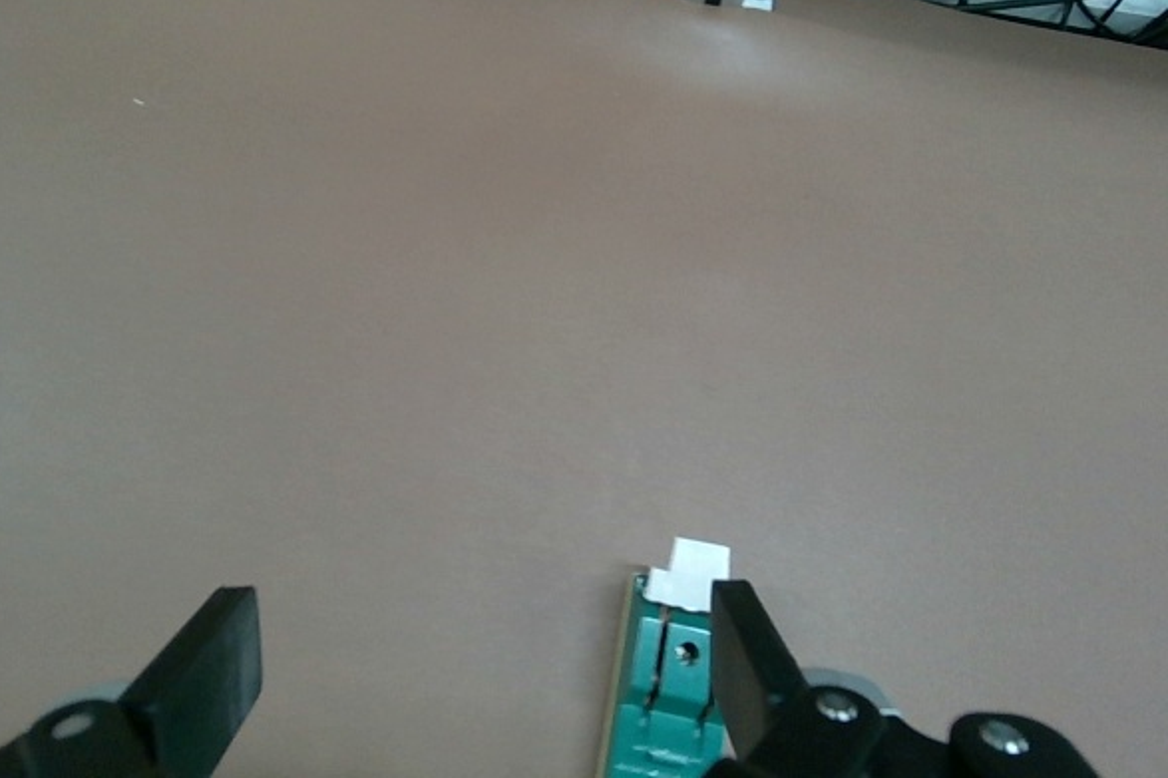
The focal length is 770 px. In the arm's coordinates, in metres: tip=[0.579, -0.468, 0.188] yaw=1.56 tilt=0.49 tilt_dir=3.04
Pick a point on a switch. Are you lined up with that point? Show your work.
Switch: pixel (669, 669)
Where the gripper would land: (496, 618)
Error right in the image ≈ 0.066 m
Error up in the image ≈ -0.020 m
Image right, in the arm's axes = (cos(yaw), sin(yaw)) = (cos(1.56), sin(1.56)) = (0.011, 1.000)
Image up, in the arm's axes = (-sin(yaw), cos(yaw)) = (-1.000, 0.011)
Move = error right · image right + error up · image up = 0.066 · (0.011, 1.000) + (-0.020) · (-1.000, 0.011) = (0.021, 0.066) m
Goal = tip + move = (0.579, -0.468) + (0.021, 0.066) = (0.600, -0.402) m
Length of the move = √(0.021² + 0.066²) = 0.069 m
Lined up (within 0.02 m)? 0.069 ≥ 0.02, so no
